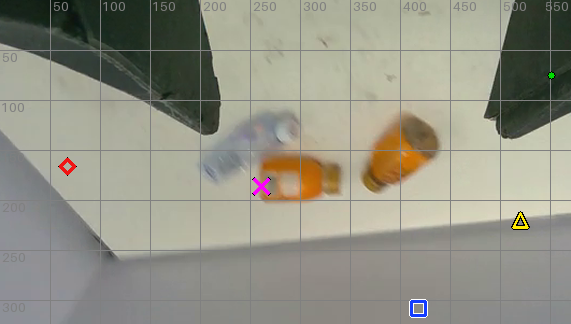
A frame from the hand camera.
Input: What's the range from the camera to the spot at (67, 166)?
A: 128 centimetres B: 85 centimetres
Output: B: 85 centimetres
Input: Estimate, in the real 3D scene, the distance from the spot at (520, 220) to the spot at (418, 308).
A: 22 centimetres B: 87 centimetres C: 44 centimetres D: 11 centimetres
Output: A: 22 centimetres
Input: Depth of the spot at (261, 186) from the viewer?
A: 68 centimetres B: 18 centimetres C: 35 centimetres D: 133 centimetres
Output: A: 68 centimetres
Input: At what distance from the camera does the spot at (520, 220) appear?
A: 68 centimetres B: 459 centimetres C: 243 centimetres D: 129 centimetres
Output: A: 68 centimetres
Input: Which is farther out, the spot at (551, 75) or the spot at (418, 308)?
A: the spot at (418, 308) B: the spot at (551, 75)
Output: A: the spot at (418, 308)
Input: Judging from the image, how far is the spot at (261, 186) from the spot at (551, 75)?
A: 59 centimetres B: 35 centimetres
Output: A: 59 centimetres
